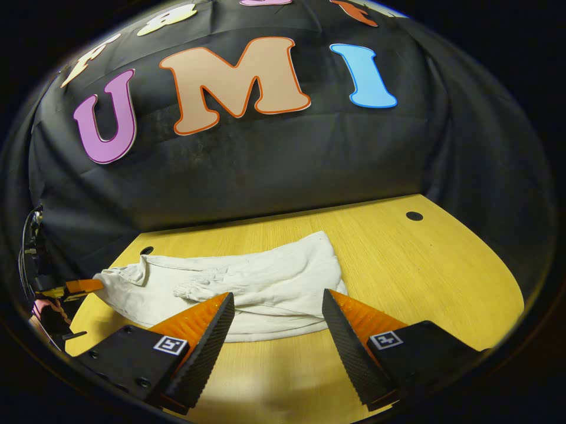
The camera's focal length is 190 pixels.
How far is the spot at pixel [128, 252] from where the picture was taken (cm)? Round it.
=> 50 cm
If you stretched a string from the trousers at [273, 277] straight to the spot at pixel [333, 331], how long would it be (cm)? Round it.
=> 21 cm
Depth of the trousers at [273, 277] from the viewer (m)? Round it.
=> 0.31 m
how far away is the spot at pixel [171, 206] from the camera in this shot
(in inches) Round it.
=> 21 in
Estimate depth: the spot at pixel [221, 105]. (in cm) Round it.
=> 40 cm
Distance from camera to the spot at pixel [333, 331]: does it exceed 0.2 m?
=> nope
